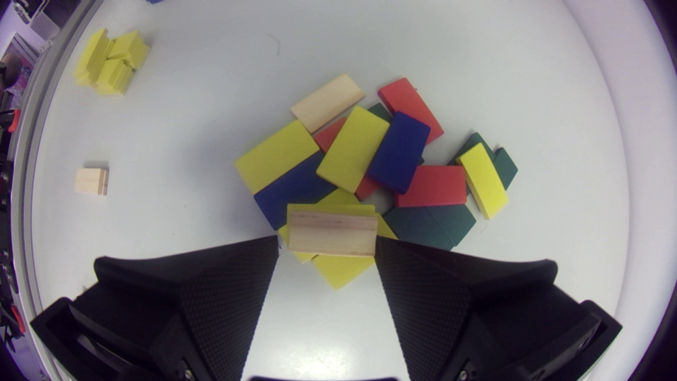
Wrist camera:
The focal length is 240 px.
**Question:** Determine the additional camera distance of the spot at <473, 14> over the beige brick @ <331, 232>. Reply in plain English.
**Answer:** That's about 4 cm.

**Question:** How far away does the spot at <409, 227> sit from the point where this was shot? Reply in plain English.
**Answer:** Estimated at 12 cm.

**Question:** Find the real distance, not the image one, between the spot at <473, 14> and the spot at <336, 238>. Reply in plain English.
**Answer:** About 23 cm apart.

**Question:** What distance is there between the beige brick @ <331, 232> and the spot at <404, 75>? Reply in plain English.
**Answer:** Close to 11 cm.

**Question:** Measure how much further back the spot at <348, 13> is relative to the spot at <221, 175>. Reply in plain English.
**Answer:** It's 2 cm deeper.

**Question:** Compute the depth of the spot at <404, 75> in camera coordinates. Reply in plain English.
**Answer:** The camera is 14 cm from the spot at <404, 75>.

**Question:** distance from camera to the spot at <341, 327>? Reply in plain English.
**Answer:** Depth: 12 cm.

**Question:** How far off is the spot at <336, 238> from whoever took this picture? Reply in plain English.
**Answer:** 12 cm.

